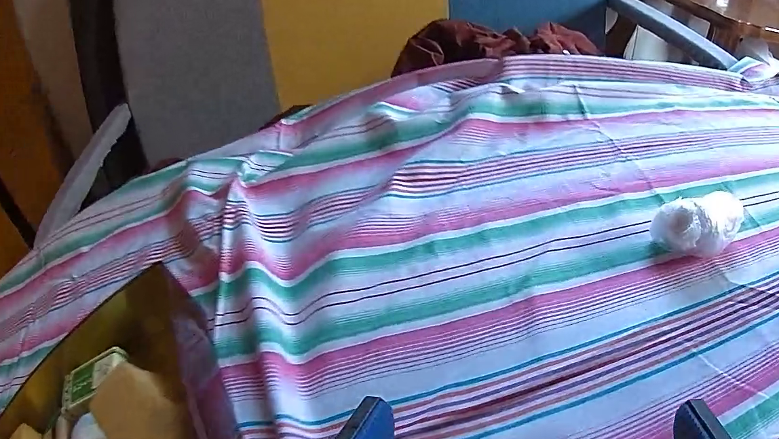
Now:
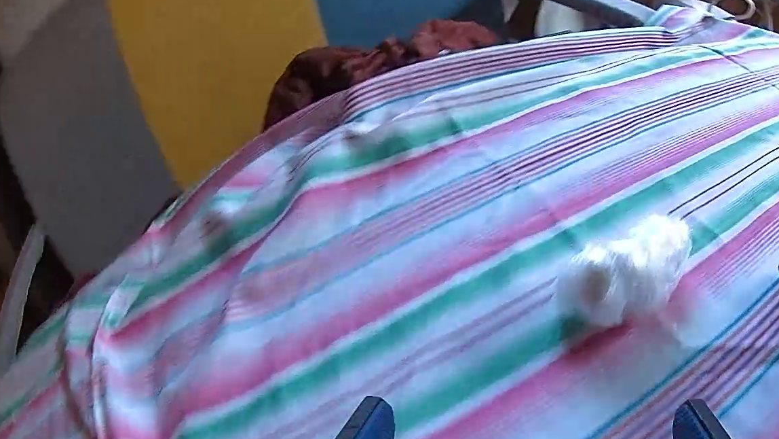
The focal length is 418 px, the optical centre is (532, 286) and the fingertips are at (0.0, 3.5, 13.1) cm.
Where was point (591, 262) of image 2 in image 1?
[680, 207]
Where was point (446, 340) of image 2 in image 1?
[570, 238]
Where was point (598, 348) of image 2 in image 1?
[674, 267]
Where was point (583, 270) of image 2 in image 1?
[674, 211]
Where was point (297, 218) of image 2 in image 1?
[459, 136]
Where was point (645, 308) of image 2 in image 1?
[708, 251]
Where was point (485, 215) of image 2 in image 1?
[603, 171]
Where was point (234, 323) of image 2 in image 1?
[396, 195]
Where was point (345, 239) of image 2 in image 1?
[497, 161]
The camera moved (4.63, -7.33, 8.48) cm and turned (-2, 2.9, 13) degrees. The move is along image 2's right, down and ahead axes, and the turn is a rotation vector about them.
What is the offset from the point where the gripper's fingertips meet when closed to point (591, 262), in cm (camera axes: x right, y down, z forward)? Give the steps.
In image 1: (680, 207)
Lens distortion: too large to triangulate
Estimated depth ≈ 18.7 cm
Right of the camera = (x - centre x) × depth / focal length = (591 - 532) × 18.7 / 418 = 2.6 cm
Down from the camera = (y - centre y) × depth / focal length = (262 - 286) × 18.7 / 418 = -1.1 cm
Offset = (right, down, depth) - fingertips = (2.6, -1.1, 18.7) - (0.0, 3.5, 13.1) = (2.6, -4.6, 5.6) cm
Between the fingers? no
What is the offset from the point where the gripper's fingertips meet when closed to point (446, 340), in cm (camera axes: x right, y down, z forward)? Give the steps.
In image 1: (570, 238)
Lens distortion: small
Corrected for the turn = (570, 238) rotated by (2, -2.9, -13) degrees = (536, 218)
Parallax in y = 218 - 340 = -122 px
Pixels from centre = 218 - 286 = -68 px
Depth = (focal length × move down - pixels from centre × move ahead) / parallax = (418 × (-7.33) - (-68) × 8.48) / (-122) = (-3063.94 - (-576.64)) / (-122) = -2487.3 / (-122) = 20.4 cm
Right of the camera = (x - centre x) × depth / focal length = (446 - 532) × 20.4 / 418 = -4.2 cm
Down from the camera = (y - centre y) × depth / focal length = (340 - 286) × 20.4 / 418 = 2.6 cm
Offset = (right, down, depth) - fingertips = (-4.2, 2.6, 20.4) - (0.0, 3.5, 13.1) = (-4.2, -0.9, 7.3) cm
Between the fingers? no
